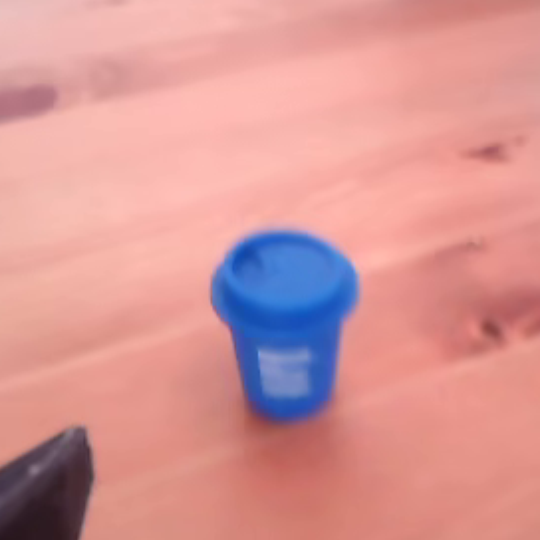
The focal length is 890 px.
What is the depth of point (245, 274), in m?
0.217
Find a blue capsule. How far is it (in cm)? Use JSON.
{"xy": [280, 322], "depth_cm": 20.7}
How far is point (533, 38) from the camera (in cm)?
40.7
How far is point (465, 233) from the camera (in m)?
0.296
